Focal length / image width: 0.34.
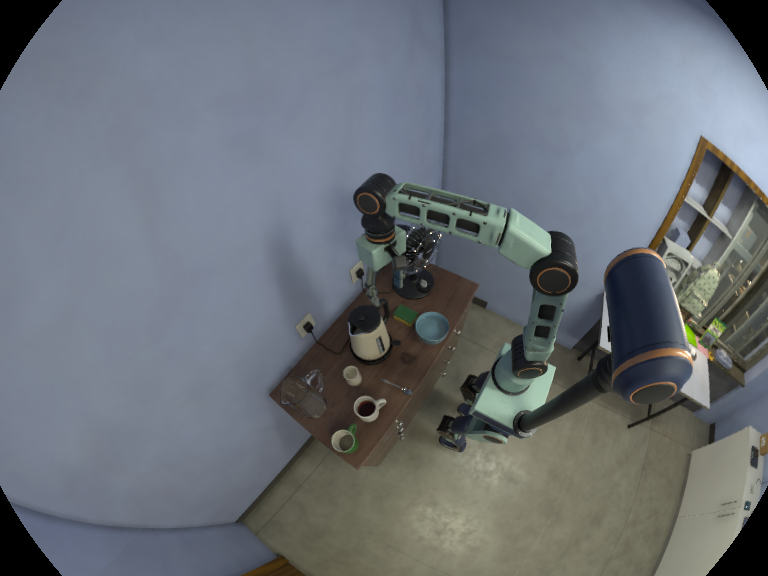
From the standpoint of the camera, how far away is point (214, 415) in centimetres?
73.1

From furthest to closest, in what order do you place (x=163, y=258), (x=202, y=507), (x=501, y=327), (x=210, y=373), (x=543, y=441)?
1. (x=501, y=327)
2. (x=543, y=441)
3. (x=202, y=507)
4. (x=210, y=373)
5. (x=163, y=258)

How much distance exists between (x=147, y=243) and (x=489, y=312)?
225.6cm

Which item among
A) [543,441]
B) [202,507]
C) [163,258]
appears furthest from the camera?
[543,441]

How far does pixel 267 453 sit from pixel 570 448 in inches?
79.29

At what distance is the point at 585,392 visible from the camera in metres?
0.37

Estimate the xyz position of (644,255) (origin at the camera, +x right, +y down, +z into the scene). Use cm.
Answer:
(36.0, -4.5, 22.8)

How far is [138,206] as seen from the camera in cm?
34.4

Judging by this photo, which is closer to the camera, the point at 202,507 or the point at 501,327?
the point at 202,507

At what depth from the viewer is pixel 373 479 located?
1.37m

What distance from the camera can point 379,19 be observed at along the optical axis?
1.831 feet

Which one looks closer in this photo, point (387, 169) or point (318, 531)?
point (387, 169)

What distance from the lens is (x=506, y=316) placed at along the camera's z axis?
204.9 cm

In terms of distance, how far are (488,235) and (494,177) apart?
1.19 m

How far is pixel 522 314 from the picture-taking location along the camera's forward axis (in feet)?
6.28

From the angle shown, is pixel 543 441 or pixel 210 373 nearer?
pixel 210 373

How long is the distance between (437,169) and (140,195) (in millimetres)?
1474

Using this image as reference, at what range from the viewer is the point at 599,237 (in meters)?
1.11

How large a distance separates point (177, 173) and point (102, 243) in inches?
8.73

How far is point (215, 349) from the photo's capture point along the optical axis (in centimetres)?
66.5

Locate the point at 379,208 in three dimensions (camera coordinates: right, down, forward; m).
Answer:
(-0.008, -0.140, 0.445)

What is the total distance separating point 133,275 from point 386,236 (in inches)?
22.61

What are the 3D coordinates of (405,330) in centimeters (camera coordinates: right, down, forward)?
(9.3, 18.4, 111.4)
